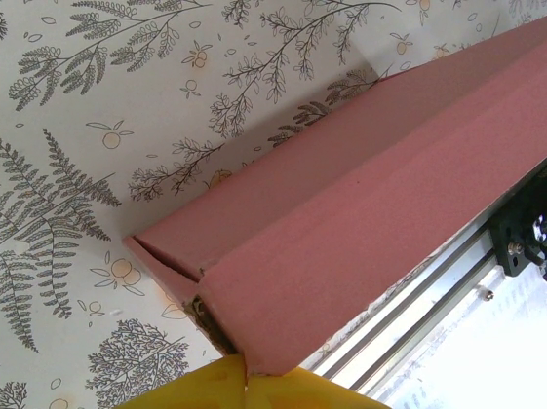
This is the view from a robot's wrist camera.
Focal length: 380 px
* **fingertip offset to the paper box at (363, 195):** Right by 0.032 m, up by 0.037 m, forward by 0.027 m
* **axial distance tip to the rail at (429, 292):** 0.201 m
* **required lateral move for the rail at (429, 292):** Right
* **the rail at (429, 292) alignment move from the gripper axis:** Right by 0.161 m, down by 0.115 m
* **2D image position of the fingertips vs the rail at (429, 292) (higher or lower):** Lower
